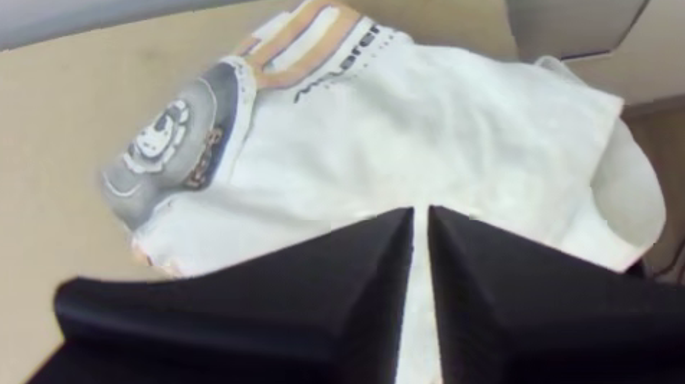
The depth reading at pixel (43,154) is 417 mm.
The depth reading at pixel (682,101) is 1120 mm.
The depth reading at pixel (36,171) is 414 mm.
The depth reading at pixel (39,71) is 439 mm.
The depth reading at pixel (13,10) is 471 mm.
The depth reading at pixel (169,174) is 320 mm.
